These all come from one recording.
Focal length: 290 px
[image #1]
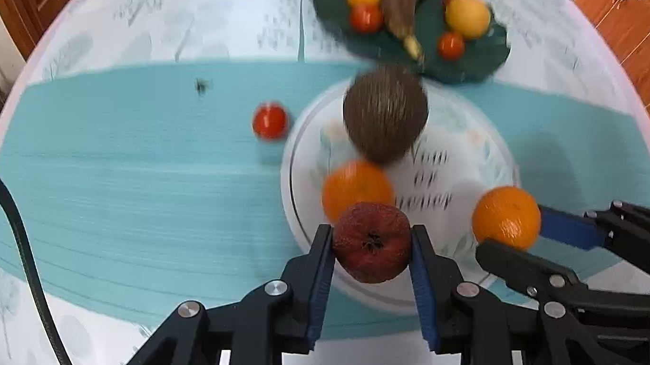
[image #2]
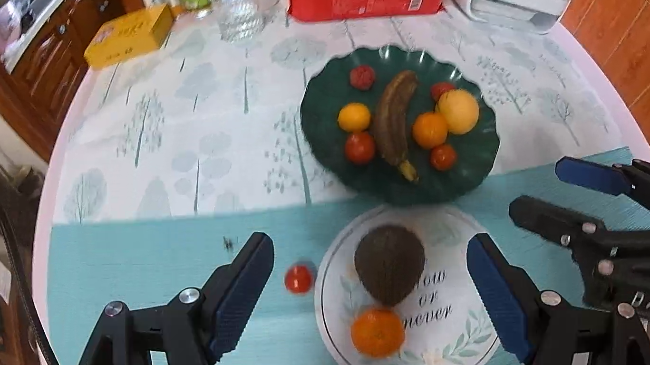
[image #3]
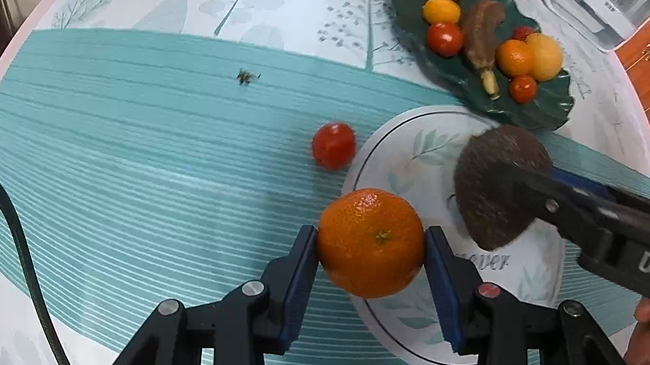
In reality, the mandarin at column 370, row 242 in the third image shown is 4.1 centimetres wide.
